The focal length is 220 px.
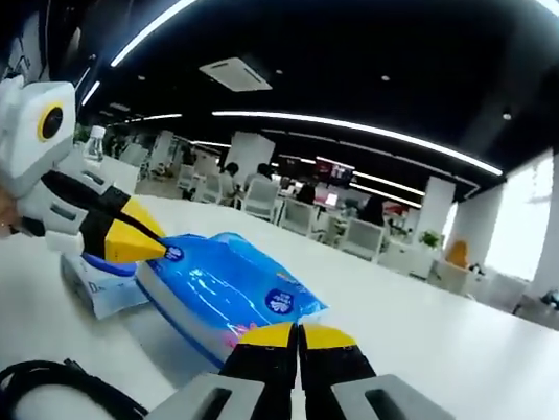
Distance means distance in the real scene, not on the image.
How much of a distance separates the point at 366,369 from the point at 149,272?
0.162 meters

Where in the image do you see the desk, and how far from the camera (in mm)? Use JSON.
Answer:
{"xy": [440, 336], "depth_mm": 279}

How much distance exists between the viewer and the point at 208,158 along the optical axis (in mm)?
4815

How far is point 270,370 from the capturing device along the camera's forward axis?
6.6 cm

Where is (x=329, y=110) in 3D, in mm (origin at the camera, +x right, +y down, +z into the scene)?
(899, -1862, 3767)

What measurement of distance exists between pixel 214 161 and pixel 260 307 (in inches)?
199.91

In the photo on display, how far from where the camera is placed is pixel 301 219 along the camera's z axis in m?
2.720

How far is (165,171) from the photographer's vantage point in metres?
4.640

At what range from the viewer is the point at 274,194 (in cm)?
305.8

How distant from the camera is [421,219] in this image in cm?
431.4

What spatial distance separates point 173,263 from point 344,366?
5.60 inches

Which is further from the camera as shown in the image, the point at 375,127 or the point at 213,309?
the point at 375,127

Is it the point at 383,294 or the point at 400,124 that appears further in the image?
the point at 400,124

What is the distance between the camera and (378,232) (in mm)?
2269

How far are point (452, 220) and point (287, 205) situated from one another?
13.033ft

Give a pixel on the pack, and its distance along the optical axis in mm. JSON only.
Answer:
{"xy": [222, 289], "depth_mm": 152}

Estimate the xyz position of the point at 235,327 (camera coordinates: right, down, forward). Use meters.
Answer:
(-0.030, 0.077, 0.130)

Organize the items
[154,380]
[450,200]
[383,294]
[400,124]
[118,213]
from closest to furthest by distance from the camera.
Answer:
[154,380]
[118,213]
[383,294]
[400,124]
[450,200]

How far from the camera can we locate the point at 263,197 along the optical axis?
300.1 centimetres

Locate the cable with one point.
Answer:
[65,382]
